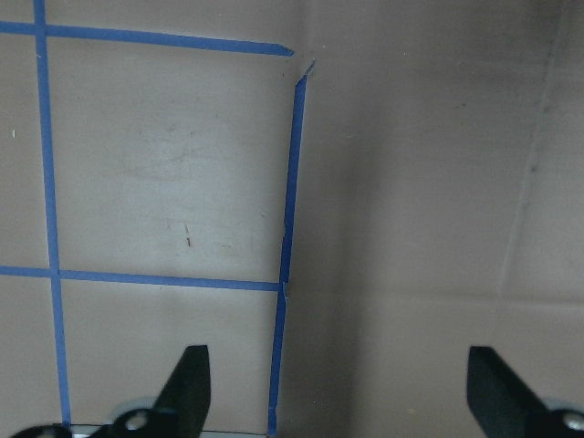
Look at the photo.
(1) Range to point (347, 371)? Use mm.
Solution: Close to 485 millimeters.
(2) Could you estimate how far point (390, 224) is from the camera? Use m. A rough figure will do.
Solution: That's 0.44 meters.
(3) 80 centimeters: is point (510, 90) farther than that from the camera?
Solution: No.
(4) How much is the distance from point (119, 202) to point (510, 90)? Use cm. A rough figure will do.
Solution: approx 40 centimeters
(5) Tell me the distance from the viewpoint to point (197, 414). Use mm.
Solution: Somewhere near 132 millimeters.
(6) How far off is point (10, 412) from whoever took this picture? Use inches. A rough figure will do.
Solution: Looks like 19 inches.
